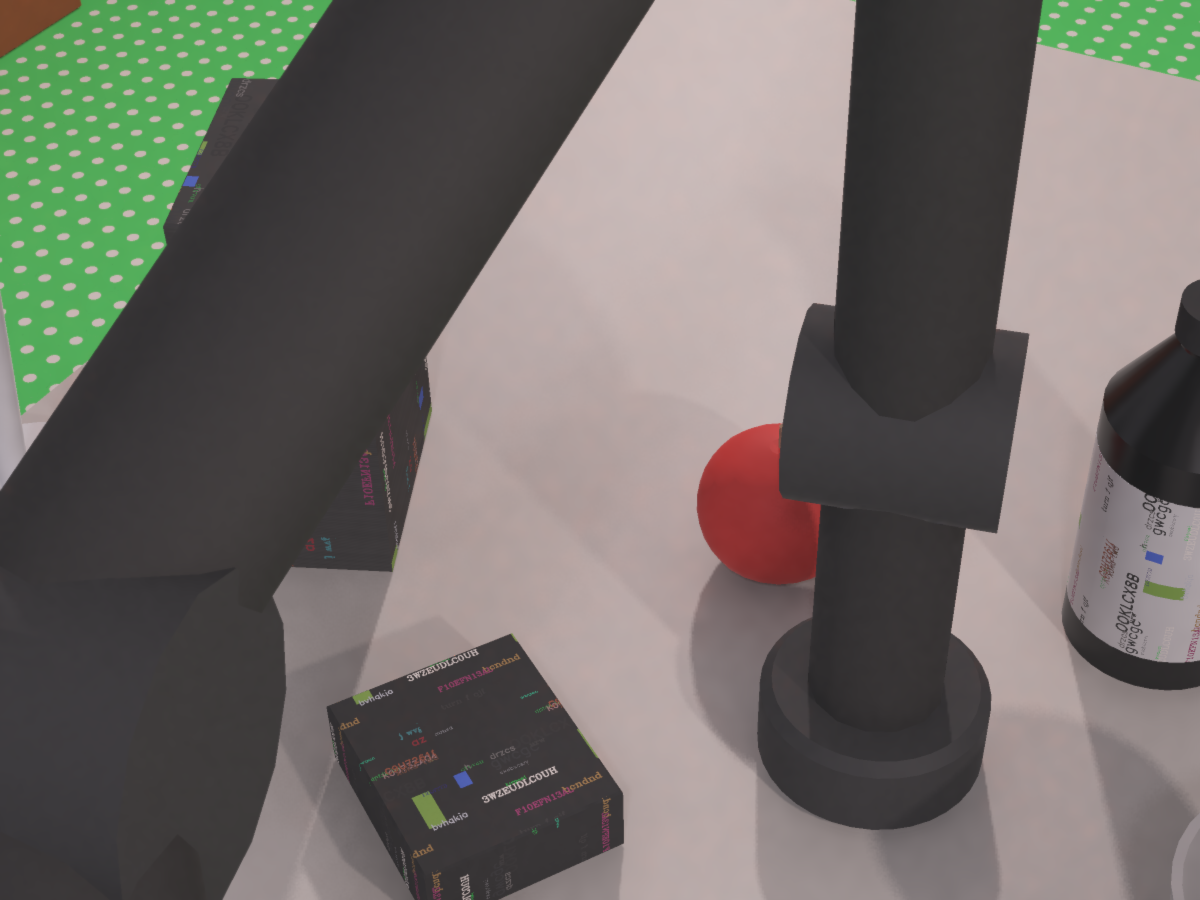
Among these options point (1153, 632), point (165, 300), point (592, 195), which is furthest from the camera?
point (592, 195)

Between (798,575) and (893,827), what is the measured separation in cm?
11.2

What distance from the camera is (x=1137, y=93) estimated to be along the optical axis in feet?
3.35

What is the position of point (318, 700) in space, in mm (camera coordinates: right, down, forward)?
(-104, 93, 705)

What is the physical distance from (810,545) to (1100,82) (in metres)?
0.44

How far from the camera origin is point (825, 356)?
1.839ft

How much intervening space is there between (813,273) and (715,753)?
0.978 ft

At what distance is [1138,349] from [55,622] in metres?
0.66

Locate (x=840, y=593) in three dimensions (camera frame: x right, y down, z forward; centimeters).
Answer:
(7.7, 4.6, 61.0)

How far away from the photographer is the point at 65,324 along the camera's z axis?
2.22m

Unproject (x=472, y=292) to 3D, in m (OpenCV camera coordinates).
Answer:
(-0.060, -0.074, 0.896)

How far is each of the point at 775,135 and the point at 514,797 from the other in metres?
0.47

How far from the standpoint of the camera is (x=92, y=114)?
2.58 metres

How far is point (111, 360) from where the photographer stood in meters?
0.30

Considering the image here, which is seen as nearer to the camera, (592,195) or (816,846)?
(816,846)

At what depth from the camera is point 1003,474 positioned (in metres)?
0.55

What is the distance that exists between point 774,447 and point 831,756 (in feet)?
0.43

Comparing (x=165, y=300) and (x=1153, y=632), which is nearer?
(x=165, y=300)

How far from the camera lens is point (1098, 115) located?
1.00 meters

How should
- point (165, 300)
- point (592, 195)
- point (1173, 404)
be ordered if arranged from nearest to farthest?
1. point (165, 300)
2. point (1173, 404)
3. point (592, 195)

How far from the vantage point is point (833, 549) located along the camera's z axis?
602 millimetres

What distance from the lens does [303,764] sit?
26.84 inches

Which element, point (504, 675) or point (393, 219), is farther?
point (504, 675)
